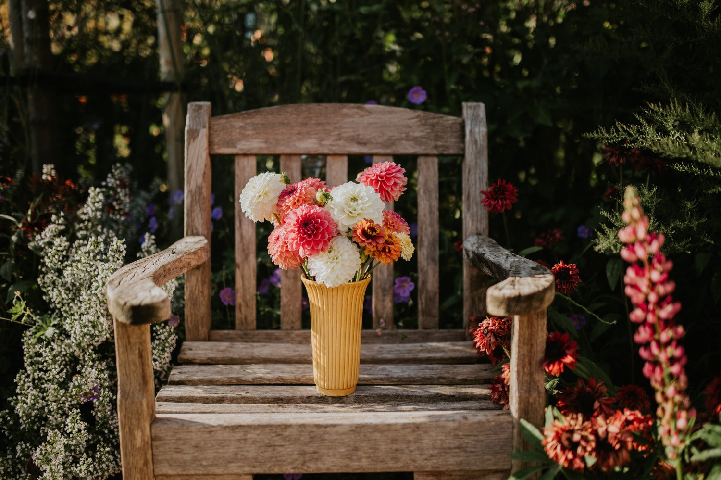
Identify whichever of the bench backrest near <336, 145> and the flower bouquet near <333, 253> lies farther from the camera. the bench backrest
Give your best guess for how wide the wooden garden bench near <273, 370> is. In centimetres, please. 60.5 cm
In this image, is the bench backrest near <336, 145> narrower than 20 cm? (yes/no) no
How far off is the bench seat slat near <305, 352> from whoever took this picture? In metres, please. 1.386 m
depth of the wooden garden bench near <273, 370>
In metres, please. 1.327 m
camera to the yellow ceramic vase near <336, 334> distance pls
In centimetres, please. 121.3 cm
